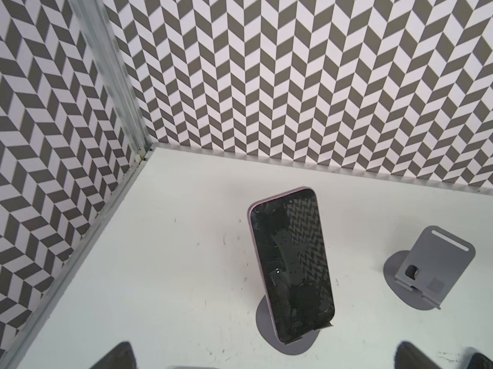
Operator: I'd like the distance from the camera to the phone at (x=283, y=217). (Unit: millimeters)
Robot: about 263 millimetres
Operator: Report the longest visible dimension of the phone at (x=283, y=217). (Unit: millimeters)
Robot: about 151 millimetres
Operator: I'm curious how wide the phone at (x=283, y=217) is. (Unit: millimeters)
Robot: about 72 millimetres
